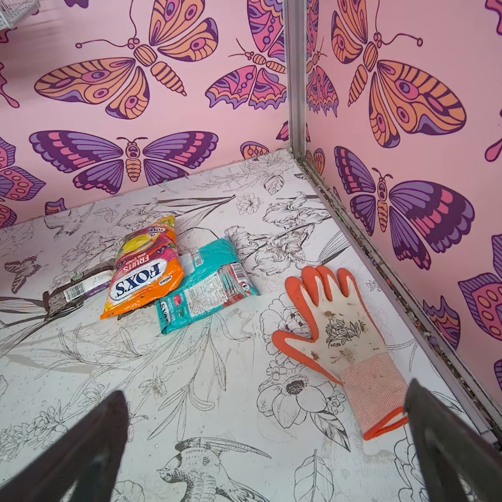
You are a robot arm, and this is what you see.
Q: After a horizontal flip (left swapped with right), which half of the image would the orange glove be in, left or right?
1. left
2. right
A: 1
Q: Swiping on a touchscreen showing this image from the orange glove straight over to the teal packet located at <216, 285>, would the swipe go left or right?
1. left
2. right
A: 1
Q: After giving the photo a quarter turn to the right, is the gripper below or above the teal packet located at <216, 285>?
1. above
2. below
A: 2
